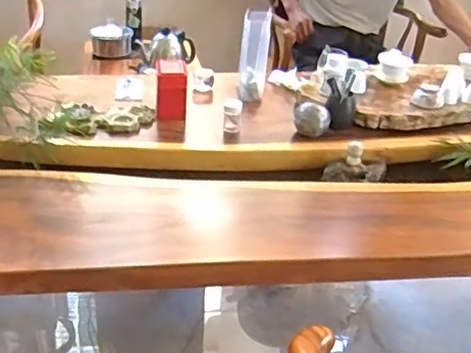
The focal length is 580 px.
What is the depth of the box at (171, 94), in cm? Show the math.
Edges: (171, 59), (171, 121)
Physical span ≈ 16.8 cm
Apparent span = 121 - 59 = 62 px
Depth = focal length × physical span / apparent span = 580 × 16.8 / 62 = 157.2 cm
